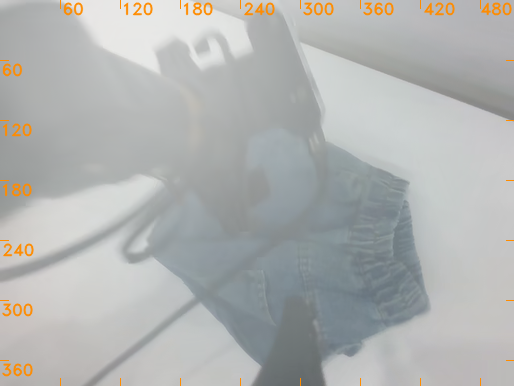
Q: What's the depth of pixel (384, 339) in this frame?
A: 50.8 cm from the camera.
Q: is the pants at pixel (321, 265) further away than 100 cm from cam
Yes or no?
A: no
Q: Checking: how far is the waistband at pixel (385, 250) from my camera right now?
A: Approximately 50.3 cm.
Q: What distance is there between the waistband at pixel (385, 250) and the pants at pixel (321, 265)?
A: They're about 6.7 cm apart.
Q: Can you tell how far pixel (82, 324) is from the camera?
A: Pixel (82, 324) sits about 59.1 cm away.
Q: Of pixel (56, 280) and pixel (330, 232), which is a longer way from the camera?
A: That's pixel (56, 280).
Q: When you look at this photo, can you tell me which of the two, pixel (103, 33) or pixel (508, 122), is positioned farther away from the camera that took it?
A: Pixel (103, 33), it's more distant.
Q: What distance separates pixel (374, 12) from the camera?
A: Depth: 55.5 cm.
